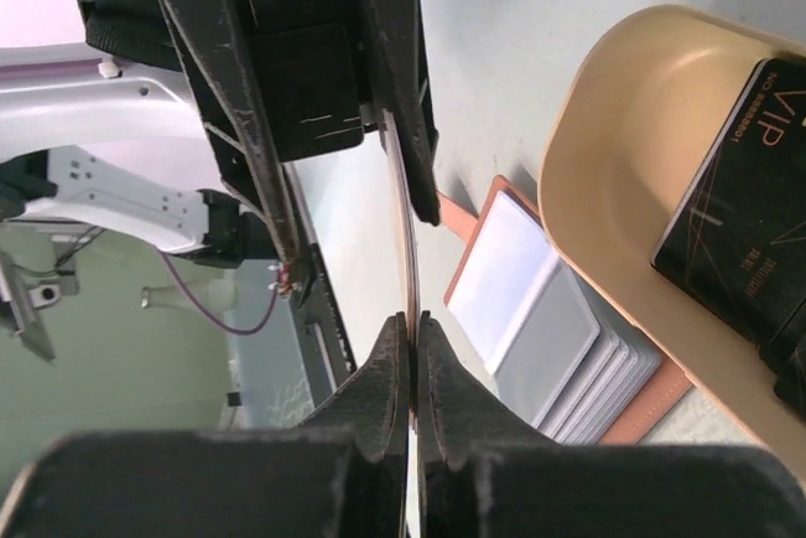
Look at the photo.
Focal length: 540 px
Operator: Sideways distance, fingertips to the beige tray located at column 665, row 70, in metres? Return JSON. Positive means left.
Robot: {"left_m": -0.105}
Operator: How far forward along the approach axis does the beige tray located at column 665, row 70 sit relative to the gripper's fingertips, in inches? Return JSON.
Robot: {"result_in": 4.8}
